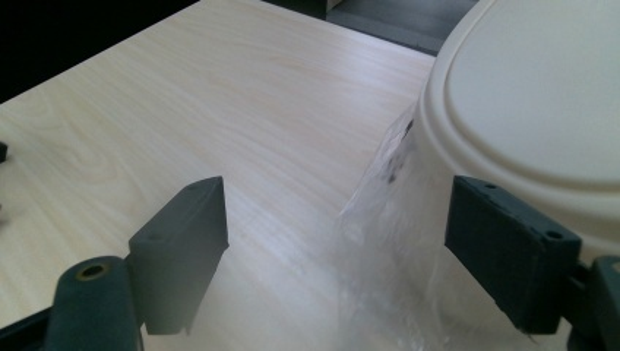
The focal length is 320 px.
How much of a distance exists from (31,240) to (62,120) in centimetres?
16.3

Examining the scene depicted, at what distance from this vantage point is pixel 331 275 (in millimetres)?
235

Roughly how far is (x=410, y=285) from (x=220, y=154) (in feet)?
0.69

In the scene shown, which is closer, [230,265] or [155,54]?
[230,265]

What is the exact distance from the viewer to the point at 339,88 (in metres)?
0.36

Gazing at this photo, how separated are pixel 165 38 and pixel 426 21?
4.915 feet

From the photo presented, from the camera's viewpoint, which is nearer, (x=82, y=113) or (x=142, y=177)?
(x=142, y=177)

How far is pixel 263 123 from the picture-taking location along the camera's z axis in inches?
13.34

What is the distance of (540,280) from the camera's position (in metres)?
0.07

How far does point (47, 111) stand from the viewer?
0.39 m

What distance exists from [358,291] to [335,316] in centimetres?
2.4

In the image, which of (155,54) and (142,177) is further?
(155,54)

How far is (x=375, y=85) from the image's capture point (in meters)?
0.36

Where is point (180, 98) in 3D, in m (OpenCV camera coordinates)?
(-0.153, -0.091, 0.376)

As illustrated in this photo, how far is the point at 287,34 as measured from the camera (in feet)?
1.45

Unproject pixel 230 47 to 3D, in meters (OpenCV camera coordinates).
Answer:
(-0.109, -0.175, 0.435)

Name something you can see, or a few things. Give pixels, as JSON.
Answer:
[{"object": "cream lidded tub", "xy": [534, 103]}, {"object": "clear bag", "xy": [391, 242]}]

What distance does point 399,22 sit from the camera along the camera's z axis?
1600 millimetres
